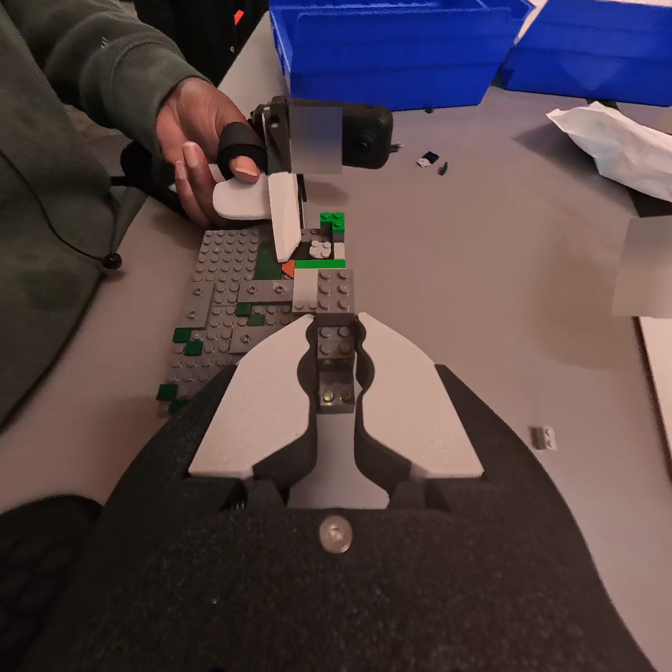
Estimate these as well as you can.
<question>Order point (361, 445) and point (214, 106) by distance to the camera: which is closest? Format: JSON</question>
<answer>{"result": "point (361, 445)"}</answer>
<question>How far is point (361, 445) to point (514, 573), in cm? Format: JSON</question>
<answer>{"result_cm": 3.7}</answer>
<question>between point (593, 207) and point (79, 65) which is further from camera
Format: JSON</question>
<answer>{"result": "point (593, 207)"}</answer>
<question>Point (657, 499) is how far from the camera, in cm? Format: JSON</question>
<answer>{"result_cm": 20.0}</answer>
